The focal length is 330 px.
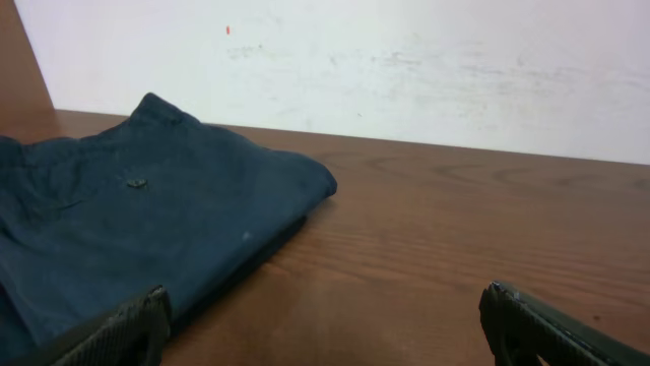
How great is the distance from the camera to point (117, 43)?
0.570 m

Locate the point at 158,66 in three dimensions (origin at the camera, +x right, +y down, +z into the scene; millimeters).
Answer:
(-300, -207, 581)

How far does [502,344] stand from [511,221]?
388 millimetres

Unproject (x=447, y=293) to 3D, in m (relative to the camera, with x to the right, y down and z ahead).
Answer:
(0.114, 0.105, 0.314)

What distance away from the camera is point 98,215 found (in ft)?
0.833

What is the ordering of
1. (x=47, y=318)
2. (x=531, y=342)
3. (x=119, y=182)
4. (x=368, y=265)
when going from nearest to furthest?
(x=531, y=342) → (x=47, y=318) → (x=119, y=182) → (x=368, y=265)

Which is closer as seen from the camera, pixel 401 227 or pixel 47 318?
pixel 47 318

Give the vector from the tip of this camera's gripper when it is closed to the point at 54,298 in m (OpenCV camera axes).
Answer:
(-0.156, 0.032, 0.092)

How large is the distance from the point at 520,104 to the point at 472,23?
165 millimetres

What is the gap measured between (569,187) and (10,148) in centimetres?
69.6

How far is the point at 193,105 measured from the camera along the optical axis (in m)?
0.610

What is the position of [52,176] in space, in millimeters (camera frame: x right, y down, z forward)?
(-240, -6, 284)

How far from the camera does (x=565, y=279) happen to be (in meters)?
0.342

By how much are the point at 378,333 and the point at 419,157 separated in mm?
357

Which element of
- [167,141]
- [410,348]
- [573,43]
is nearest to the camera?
[410,348]

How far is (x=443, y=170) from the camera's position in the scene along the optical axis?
0.529 m

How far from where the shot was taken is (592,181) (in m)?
0.535

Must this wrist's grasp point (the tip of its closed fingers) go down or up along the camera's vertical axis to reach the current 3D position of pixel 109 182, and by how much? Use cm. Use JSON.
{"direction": "up", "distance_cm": 3.5}

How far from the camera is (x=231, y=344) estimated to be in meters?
0.254

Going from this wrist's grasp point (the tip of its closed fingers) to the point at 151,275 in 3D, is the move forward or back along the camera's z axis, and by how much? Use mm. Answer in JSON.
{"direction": "forward", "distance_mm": 119}

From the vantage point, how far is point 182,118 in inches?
15.92

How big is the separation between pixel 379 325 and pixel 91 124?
0.616m

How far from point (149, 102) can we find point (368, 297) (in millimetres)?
346

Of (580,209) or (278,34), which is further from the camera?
(278,34)

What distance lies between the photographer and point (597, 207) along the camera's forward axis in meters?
0.468

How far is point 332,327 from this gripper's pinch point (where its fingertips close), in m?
0.198

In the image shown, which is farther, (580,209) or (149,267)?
(580,209)
